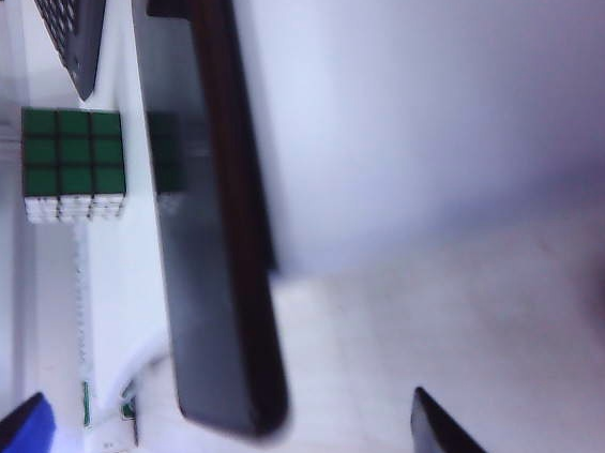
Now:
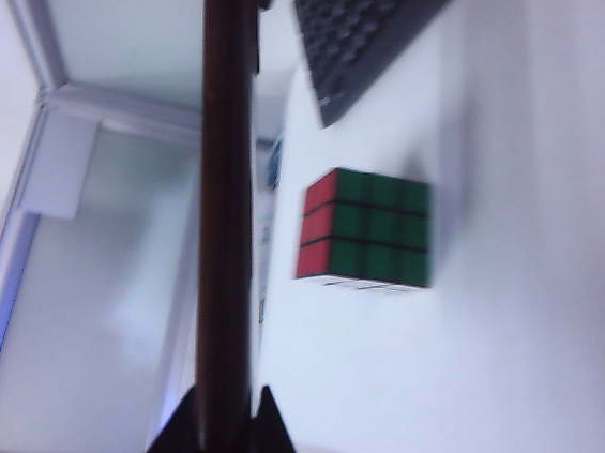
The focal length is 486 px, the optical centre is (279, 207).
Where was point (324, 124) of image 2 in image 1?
[82, 97]
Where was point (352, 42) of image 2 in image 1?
[68, 13]
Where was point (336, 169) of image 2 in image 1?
[26, 110]
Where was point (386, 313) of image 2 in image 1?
[124, 233]
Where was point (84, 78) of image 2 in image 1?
out of view
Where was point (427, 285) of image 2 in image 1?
[128, 191]
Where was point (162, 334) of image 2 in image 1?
[12, 353]
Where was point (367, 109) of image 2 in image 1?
[103, 74]
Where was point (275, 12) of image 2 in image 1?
[36, 10]
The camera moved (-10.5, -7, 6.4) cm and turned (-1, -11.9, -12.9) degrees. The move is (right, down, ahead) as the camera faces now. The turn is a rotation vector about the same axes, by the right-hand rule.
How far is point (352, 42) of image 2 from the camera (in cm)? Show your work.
Same point in image 1: (68, 13)
Lens distortion: small
With the camera's turn undone = (68, 13) rotated by (1, 11.9, 12.9) degrees = (224, -15)
Shift in x = 224 − 352 = -128 px
Pixels from centre = 224 − 279 = -55 px
Depth = (focal length × move right − pixels from centre × move ahead) / shift = (486 × (-10.5) − (-55) × 6.4) / (-128) = (-5103 − (-352)) / (-128) = -4751 / (-128) = 37.1 cm
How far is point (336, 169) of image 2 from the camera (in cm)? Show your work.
Same point in image 1: (26, 110)
Lens distortion: small
With the camera's turn undone = (26, 110) rotated by (1, 11.9, 12.9) degrees = (168, 69)
Shift in x = 168 − 336 = -168 px
Pixels from centre = 168 − 279 = -111 px
Depth = (focal length × move right − pixels from centre × move ahead) / shift = (486 × (-10.5) − (-111) × 6.4) / (-168) = (-5103 − (-710.4)) / (-168) = -4392.6 / (-168) = 26.1 cm
